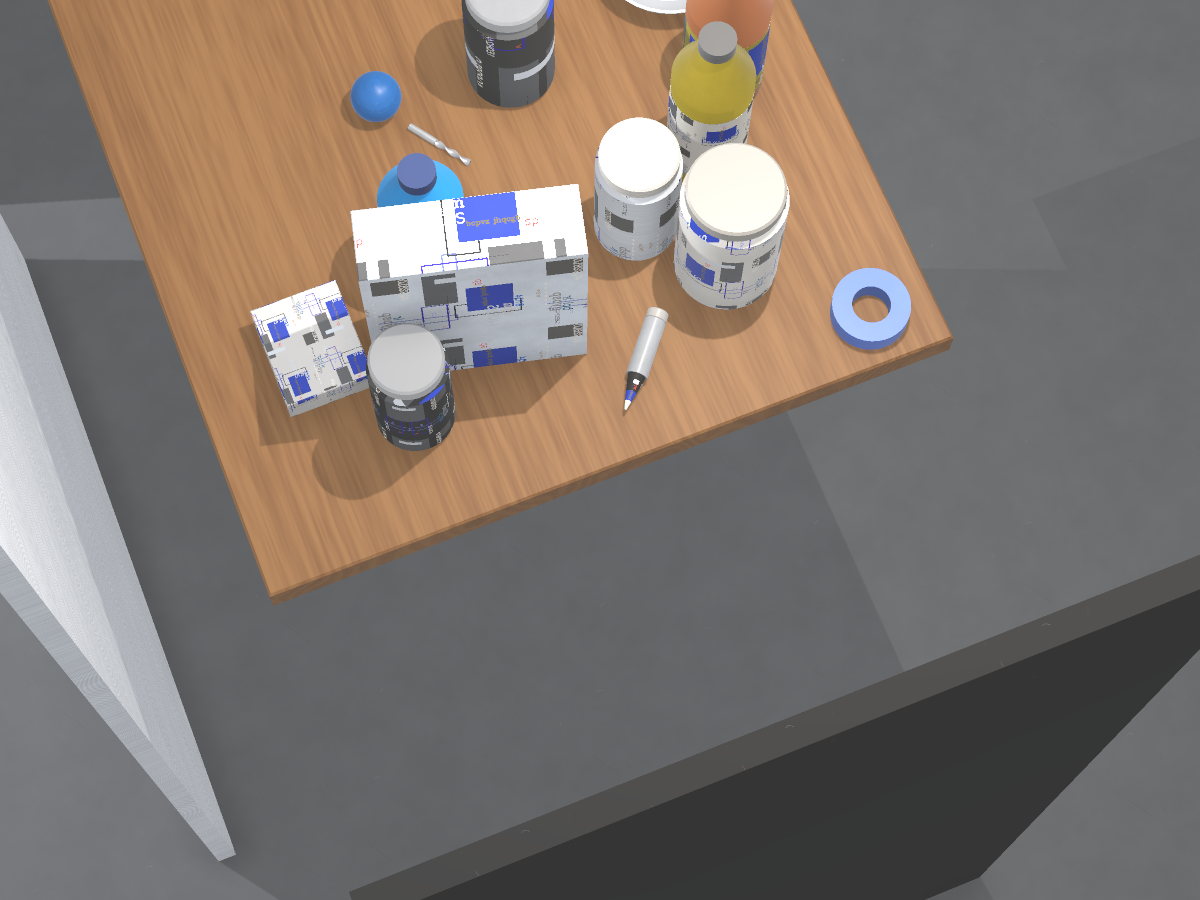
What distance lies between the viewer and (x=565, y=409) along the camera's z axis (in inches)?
79.64

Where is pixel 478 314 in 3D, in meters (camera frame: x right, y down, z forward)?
(-0.094, -0.105, 1.926)

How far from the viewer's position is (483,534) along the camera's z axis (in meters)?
2.863

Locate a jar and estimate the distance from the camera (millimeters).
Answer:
(730, 225), 1913 millimeters

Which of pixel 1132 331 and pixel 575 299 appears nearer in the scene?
pixel 575 299

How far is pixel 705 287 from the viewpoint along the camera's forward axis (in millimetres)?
2013

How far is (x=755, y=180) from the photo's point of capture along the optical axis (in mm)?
1926

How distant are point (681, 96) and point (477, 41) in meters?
0.179

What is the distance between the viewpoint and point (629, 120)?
195.6 cm

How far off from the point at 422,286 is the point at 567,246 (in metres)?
0.113

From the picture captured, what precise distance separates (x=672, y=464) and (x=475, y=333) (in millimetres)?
955

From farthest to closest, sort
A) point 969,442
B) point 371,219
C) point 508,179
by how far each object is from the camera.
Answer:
point 969,442 → point 508,179 → point 371,219

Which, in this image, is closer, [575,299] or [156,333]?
[575,299]

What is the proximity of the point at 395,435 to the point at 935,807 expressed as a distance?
531mm

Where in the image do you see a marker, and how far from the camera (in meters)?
(644,351), 2.021 meters

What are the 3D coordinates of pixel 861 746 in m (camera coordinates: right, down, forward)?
(0.167, 0.189, 1.585)

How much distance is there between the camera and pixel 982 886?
273.8 centimetres

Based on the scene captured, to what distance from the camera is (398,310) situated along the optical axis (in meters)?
1.896

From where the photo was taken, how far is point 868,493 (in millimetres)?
2884
